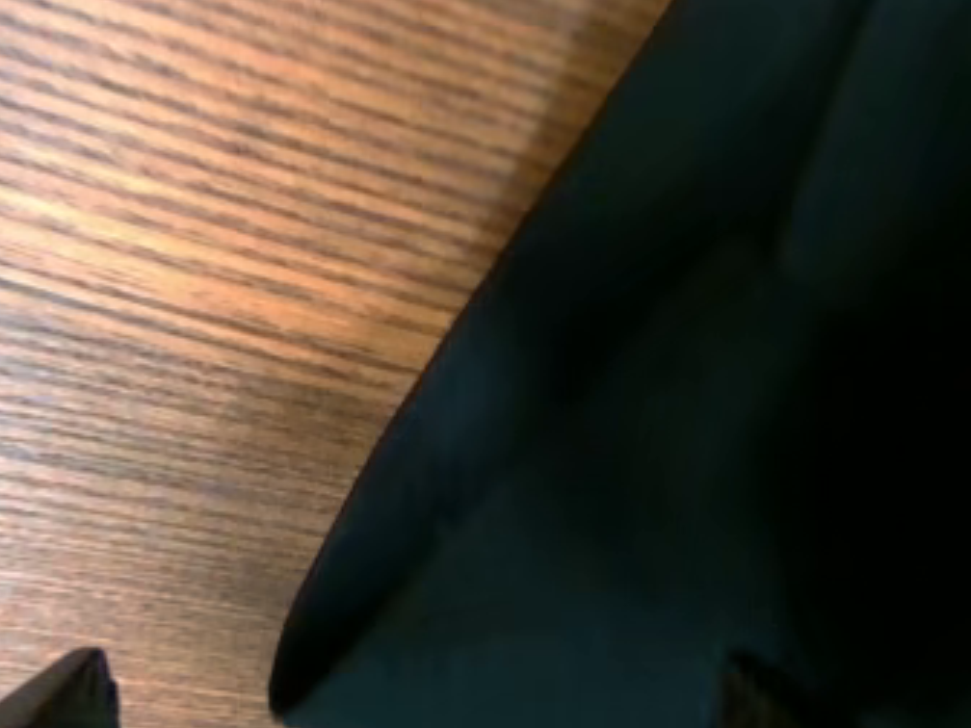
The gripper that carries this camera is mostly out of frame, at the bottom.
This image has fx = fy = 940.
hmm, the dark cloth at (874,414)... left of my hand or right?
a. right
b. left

a

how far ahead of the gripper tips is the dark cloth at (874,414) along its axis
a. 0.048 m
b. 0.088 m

a

